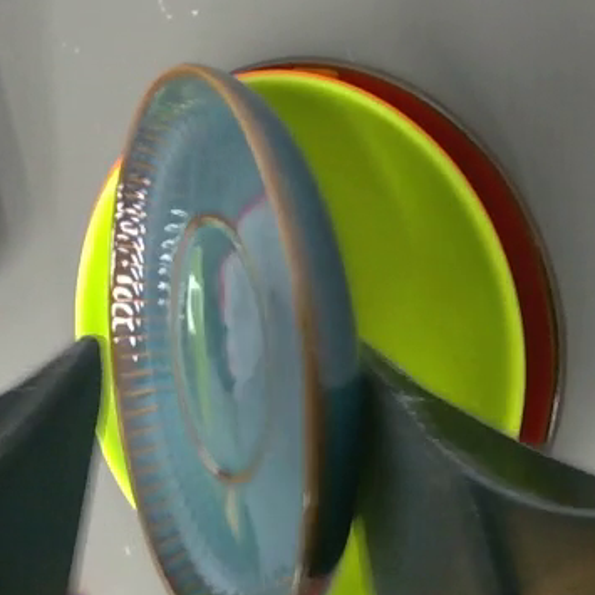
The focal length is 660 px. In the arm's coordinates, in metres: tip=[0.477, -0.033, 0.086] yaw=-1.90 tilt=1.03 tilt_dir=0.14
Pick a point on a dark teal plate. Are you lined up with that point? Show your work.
Dark teal plate: at (232, 317)
Going straight down, the gripper lands at: (244, 345)
Gap right in the picture: about -0.005 m
Gap up in the picture: about 0.006 m
Picture right, in the arm's axes = (cos(yaw), sin(yaw)) = (cos(-1.90), sin(-1.90)) = (-0.323, -0.946)
Picture up, in the arm's axes = (-sin(yaw), cos(yaw)) = (0.946, -0.323)
Move = gap right * picture right + gap up * picture up = -0.005 * (-0.323, -0.946) + 0.006 * (0.946, -0.323) = (0.007, 0.003) m
Goal = tip + move = (0.477, -0.033) + (0.007, 0.003) = (0.484, -0.030) m
Distance to move = sqrt(0.007^2 + 0.003^2) = 0.008 m
Lined up (within 0.02 m)? 0.008 < 0.02, so yes
